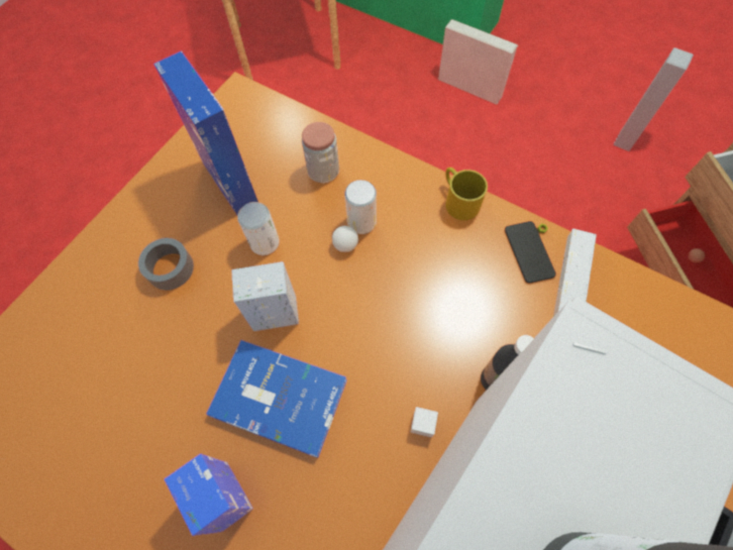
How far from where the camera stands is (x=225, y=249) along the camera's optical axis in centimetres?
114.4

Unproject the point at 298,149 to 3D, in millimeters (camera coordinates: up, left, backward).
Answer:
(312, 169, -1259)

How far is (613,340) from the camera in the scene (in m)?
0.502

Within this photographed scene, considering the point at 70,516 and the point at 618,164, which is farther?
the point at 618,164

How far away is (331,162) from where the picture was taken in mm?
1152

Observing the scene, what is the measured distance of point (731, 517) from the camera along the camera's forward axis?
628 millimetres

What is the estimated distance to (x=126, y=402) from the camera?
1003 mm

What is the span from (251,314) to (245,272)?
0.304ft

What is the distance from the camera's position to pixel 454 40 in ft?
6.389

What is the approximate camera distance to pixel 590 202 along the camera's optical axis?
74.42 inches

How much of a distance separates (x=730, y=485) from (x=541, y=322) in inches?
23.87

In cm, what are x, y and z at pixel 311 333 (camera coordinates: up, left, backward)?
(-12.1, 11.5, -105.7)

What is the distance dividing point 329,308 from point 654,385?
2.272 feet

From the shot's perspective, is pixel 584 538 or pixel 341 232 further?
pixel 341 232

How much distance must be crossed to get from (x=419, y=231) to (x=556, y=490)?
0.766 m

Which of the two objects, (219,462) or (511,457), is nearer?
(511,457)

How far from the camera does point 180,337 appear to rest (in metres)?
1.058
